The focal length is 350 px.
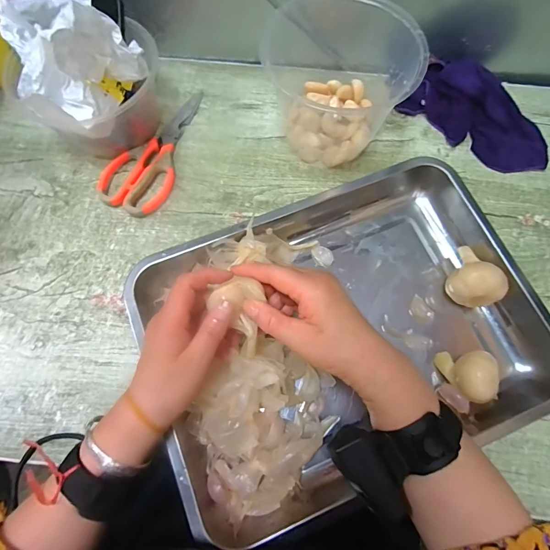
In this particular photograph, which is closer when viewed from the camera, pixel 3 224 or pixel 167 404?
pixel 167 404

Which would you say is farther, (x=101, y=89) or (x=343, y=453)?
(x=101, y=89)

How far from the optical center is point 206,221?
43.3cm

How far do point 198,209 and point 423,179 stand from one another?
278mm

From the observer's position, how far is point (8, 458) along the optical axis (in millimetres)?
351

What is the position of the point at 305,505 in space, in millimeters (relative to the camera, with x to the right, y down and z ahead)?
(29, 215, 328)

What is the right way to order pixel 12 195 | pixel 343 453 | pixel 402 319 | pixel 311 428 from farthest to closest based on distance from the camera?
1. pixel 12 195
2. pixel 402 319
3. pixel 311 428
4. pixel 343 453

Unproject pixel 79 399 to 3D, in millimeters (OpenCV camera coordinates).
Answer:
(-205, 131, 368)

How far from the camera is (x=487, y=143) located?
0.467 metres

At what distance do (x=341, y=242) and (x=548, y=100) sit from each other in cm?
38.5

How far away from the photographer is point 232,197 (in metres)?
0.446

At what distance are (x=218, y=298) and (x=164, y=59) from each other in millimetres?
429

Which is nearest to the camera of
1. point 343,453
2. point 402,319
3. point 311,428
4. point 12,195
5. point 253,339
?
point 343,453

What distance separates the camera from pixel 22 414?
365 mm

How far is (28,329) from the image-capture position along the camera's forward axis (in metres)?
0.392

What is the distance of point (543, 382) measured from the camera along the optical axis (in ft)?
1.162

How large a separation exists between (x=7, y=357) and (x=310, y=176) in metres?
0.408

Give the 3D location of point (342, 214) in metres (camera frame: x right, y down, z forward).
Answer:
(0.082, -0.074, 0.427)

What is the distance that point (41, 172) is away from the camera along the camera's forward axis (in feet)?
1.499

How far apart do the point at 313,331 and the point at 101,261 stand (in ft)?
0.931

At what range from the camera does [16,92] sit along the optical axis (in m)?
0.387

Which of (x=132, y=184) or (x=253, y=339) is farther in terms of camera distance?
(x=132, y=184)

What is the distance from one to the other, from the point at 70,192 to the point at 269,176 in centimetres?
25.6
